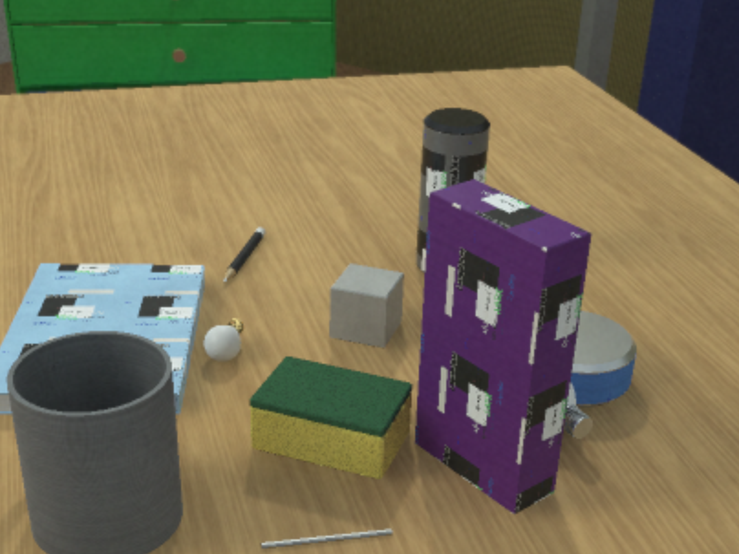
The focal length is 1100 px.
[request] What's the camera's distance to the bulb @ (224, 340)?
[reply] 784 mm
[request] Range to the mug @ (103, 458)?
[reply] 573 mm
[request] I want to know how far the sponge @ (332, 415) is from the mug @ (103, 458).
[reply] 153 mm
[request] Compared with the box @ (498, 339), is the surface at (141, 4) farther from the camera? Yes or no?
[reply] Yes
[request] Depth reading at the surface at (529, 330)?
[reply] 597 mm
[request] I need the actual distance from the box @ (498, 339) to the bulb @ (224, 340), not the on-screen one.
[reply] 241 mm
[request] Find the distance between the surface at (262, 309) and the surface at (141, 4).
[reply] 1532 mm
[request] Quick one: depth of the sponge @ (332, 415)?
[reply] 673 mm
